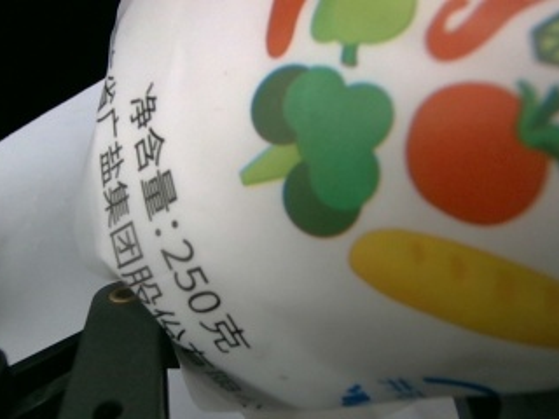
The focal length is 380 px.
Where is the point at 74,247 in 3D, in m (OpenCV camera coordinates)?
(-0.115, 0.021, 0.207)

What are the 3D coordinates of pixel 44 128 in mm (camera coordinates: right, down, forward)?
(-203, -70, 316)

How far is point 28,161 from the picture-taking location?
28.5 centimetres

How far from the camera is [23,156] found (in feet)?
0.961

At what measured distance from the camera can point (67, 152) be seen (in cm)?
27.7

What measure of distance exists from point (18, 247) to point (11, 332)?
0.062 m

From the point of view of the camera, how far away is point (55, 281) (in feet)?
0.632

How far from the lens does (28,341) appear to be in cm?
17.2

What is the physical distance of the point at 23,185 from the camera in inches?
10.41

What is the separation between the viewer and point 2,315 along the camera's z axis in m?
0.188

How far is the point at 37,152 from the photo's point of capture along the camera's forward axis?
0.291 meters

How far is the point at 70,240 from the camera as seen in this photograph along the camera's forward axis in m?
0.211

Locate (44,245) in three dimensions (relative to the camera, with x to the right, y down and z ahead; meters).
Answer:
(-0.138, 0.021, 0.215)
